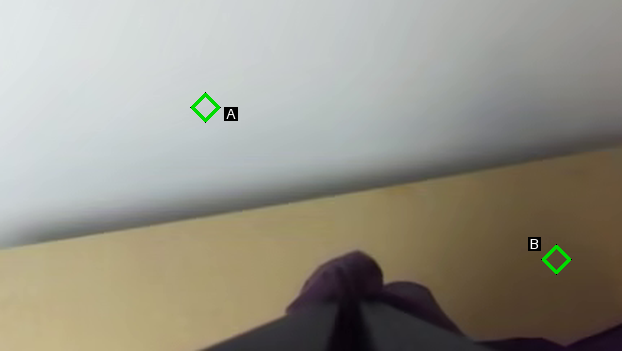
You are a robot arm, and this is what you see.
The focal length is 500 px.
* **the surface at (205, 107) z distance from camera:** 64 cm.
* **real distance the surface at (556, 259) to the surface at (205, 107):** 49 cm.
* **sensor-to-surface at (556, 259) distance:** 57 cm.
